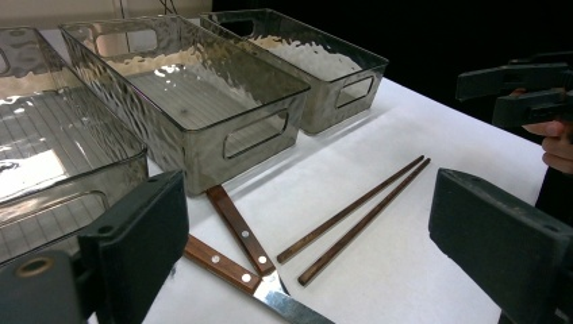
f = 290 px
between pixel (312, 300) and pixel (442, 139) which is further from camera
Pixel (442, 139).
Quick one: pixel (242, 245) or pixel (96, 182), which is farther out from the camera?
Pixel (242, 245).
Depth reading at pixel (527, 147), in cm?
About 45 centimetres.
Distance of pixel (77, 222) from the lens, in cm?
About 19 centimetres.
What distance is pixel (483, 235) from the camera at, in cm?
About 7 centimetres.
Pixel (527, 147) from pixel (96, 182), distance, in cm?
About 56 centimetres.
